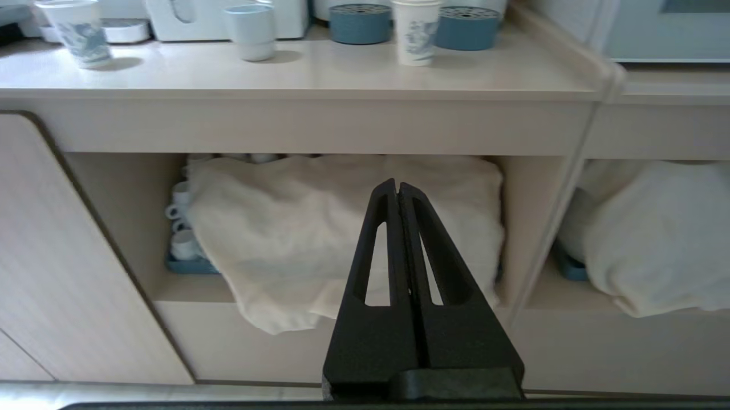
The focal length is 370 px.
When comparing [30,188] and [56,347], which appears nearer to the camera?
[30,188]

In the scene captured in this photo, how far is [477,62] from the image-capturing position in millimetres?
600

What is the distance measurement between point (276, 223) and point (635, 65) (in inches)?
27.97

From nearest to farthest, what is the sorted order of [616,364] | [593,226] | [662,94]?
[662,94] < [593,226] < [616,364]

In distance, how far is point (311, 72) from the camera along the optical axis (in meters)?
0.564

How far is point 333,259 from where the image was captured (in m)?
0.830

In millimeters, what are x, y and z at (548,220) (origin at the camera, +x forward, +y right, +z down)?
(653, 319, 22)

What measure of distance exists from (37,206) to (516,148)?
81.6 cm

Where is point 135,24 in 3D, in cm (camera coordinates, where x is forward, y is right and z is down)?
(69.3, -43.7, -34.5)

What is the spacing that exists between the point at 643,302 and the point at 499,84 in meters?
0.616

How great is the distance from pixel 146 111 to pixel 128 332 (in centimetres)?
61.9

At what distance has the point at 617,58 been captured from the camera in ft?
1.820

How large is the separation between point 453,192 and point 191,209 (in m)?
0.586

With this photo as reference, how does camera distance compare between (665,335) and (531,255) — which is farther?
(665,335)

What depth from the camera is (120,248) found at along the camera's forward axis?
2.399 ft

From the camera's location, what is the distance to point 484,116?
1.740ft

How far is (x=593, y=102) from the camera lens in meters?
0.516

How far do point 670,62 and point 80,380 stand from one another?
5.098ft

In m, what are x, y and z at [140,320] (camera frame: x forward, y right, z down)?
(0.852, -0.528, 0.263)

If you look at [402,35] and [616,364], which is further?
[616,364]

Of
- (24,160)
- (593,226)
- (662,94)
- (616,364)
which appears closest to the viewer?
(662,94)

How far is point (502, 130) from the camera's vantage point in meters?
0.545

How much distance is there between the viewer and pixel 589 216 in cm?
79.0
